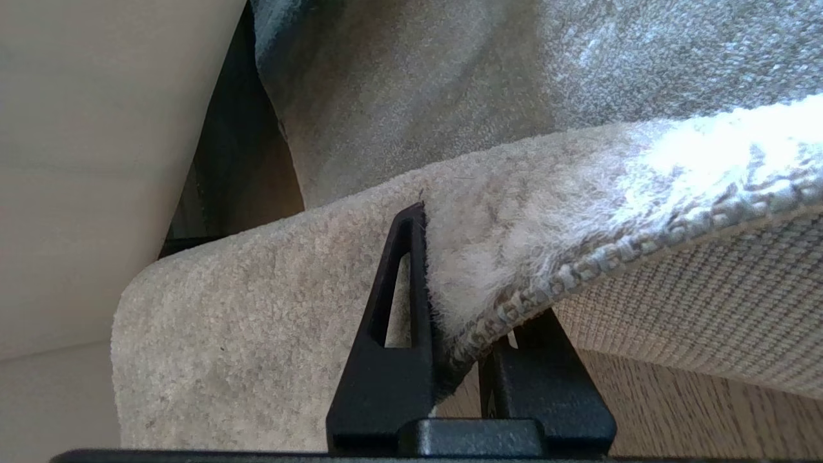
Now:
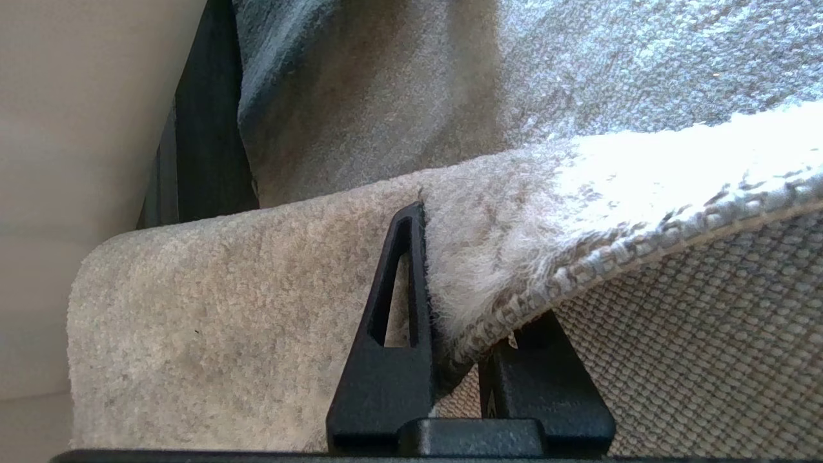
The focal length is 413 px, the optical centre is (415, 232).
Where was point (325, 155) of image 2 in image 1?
[357, 89]
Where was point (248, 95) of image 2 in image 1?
[265, 37]
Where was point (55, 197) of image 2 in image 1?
[130, 136]
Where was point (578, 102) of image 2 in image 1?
[619, 8]
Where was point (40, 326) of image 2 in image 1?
[108, 268]
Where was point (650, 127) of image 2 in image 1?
[689, 24]
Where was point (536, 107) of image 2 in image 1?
[577, 17]
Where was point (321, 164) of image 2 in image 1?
[354, 97]
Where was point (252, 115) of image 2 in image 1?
[272, 56]
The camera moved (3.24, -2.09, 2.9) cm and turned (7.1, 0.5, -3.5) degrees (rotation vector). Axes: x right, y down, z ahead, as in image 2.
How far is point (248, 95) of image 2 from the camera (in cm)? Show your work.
In image 1: (265, 37)
Lens distortion: small
With the camera's turn undone = (265, 37) rotated by (-7.1, -0.5, 3.5) degrees = (279, 88)
Shift in x = 279 − 248 = 31 px
Pixels from centre = 279 − 415 = -136 px
Depth = (focal length × move right − pixels from centre × move ahead) ÷ shift = (413 × 3.24 − (-136) × 2.9) ÷ 31 = (1338.12 − (-394.4)) ÷ 31 = 1732.52 ÷ 31 = 55.9 cm
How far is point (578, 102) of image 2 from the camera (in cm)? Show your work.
In image 1: (619, 8)
Lens distortion: small
With the camera's turn undone = (619, 8) rotated by (-7.1, -0.5, 3.5) degrees = (615, 83)
Shift in x = 615 − 578 = 37 px
Pixels from centre = 615 − 415 = 200 px
Depth = (focal length × move right − pixels from centre × move ahead) ÷ shift = (413 × 3.24 − 200 × 2.9) ÷ 37 = (1338.12 − 580) ÷ 37 = 758.12 ÷ 37 = 20.5 cm
